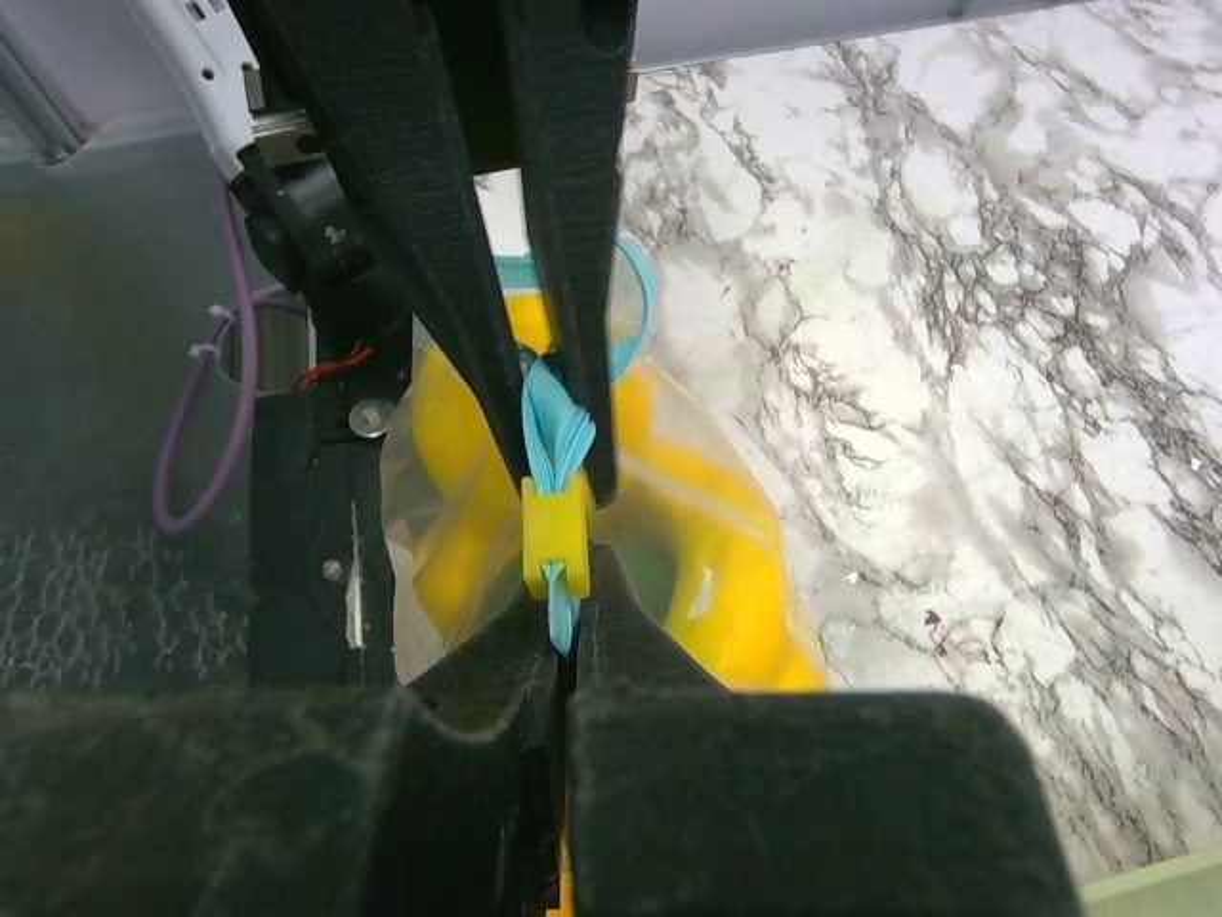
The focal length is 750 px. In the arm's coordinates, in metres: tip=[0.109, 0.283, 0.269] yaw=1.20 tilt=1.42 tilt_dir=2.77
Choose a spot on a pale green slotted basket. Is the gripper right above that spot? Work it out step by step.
Pale green slotted basket: pixel (1180, 887)
Spot straight below the gripper: (587, 562)
Gap right in the image ≈ 0.204 m
Gap up in the image ≈ -0.054 m
Image right, in the arm's axes = (cos(yaw), sin(yaw)) = (cos(1.20), sin(1.20)) = (0.362, 0.932)
Image up, in the arm's axes = (-sin(yaw), cos(yaw)) = (-0.932, 0.362)
Move = gap right × image right + gap up × image up = 0.204 × (0.362, 0.932) + (-0.054) × (-0.932, 0.362) = (0.124, 0.171) m
Goal = tip + move = (0.109, 0.283) + (0.124, 0.171) = (0.233, 0.454) m
Length of the move = √(0.124² + 0.171²) = 0.211 m
Lined up (within 0.02 m)? 0.211 ≥ 0.02, so no
